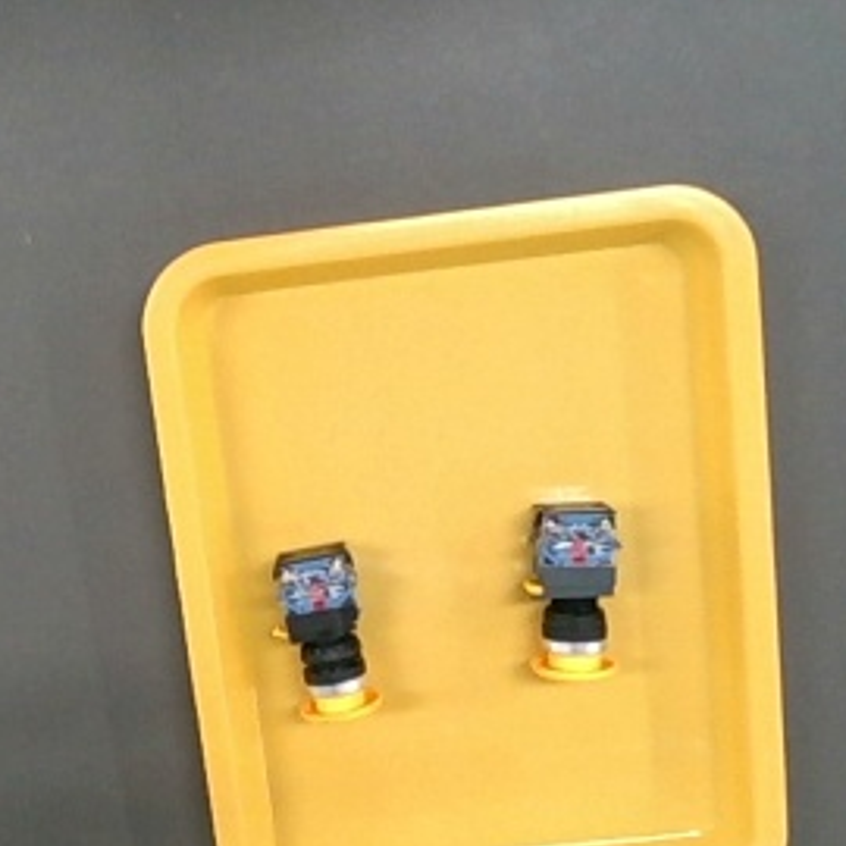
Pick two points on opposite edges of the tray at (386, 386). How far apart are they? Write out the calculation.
Physical size ≈ 26.6 cm
Edge pixels: (181, 610), (772, 537)
Apparent size = √((772 - 181)² + (610 - 537)²) = 595 px
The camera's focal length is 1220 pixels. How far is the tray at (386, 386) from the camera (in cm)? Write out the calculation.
Distance from the camera = focal length × physical size / apparent size = 1220 × 26.6 / 595 = 54.5 cm
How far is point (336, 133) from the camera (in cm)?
53.9
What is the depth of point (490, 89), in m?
0.531
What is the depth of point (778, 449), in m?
0.551
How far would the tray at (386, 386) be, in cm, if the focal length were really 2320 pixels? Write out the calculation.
Distance from the camera = focal length × physical size / apparent size = 2320 × 26.6 / 595 = 103.7 cm
